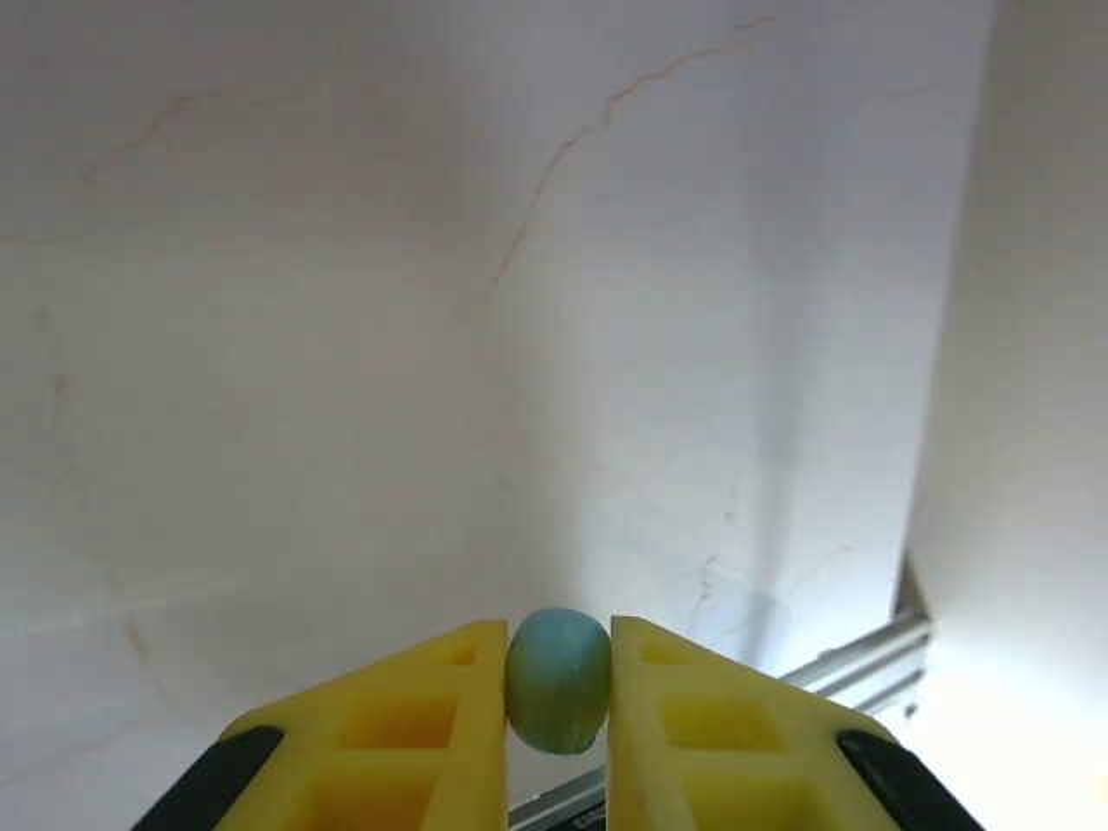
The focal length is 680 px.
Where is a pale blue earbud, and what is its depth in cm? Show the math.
Position in the image: (558, 679)
Edge pixels: (558, 608), (558, 753)
Size in pixels = 753 - 608 = 145 px
Real size ~ 1.7 cm
Distance from the camera = focal length * real size / size in pixels = 680 * 1.7 / 145 = 8.0 cm
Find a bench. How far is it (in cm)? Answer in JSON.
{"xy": [312, 312], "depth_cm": 19.9}
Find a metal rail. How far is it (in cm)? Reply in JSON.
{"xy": [866, 667], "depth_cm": 44.6}
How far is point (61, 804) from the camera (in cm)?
18.7
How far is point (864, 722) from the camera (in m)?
0.07
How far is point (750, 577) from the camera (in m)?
0.35
